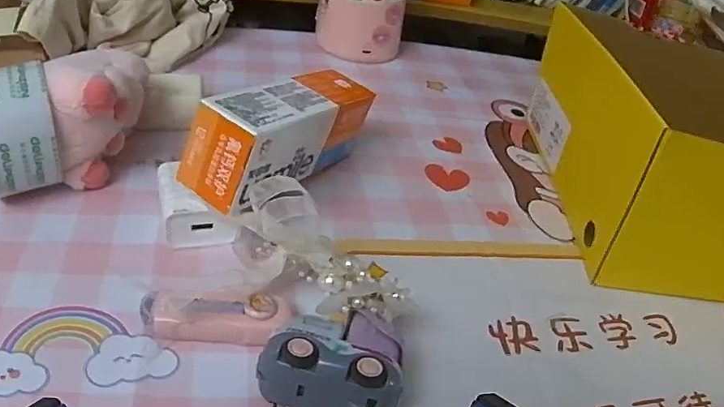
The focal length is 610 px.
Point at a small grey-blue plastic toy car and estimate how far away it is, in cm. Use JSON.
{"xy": [334, 370], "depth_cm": 24.4}
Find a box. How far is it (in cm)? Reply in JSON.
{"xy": [299, 126], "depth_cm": 33.3}
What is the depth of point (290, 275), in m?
0.326
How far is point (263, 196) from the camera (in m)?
0.342
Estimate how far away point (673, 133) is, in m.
0.271
